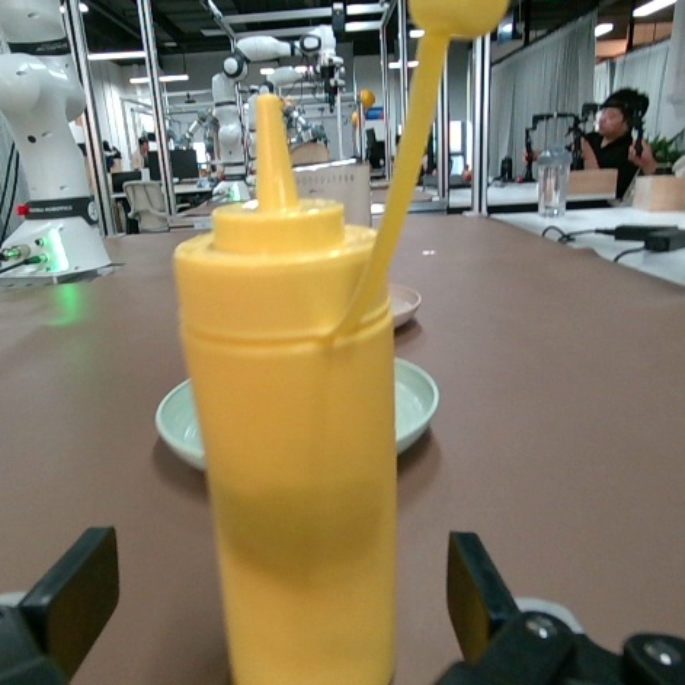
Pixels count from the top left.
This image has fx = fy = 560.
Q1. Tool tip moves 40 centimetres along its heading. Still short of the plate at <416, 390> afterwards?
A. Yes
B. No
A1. B.

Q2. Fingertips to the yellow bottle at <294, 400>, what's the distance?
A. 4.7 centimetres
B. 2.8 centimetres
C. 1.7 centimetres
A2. A.

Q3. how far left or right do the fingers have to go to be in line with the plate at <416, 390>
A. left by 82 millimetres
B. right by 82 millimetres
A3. B.

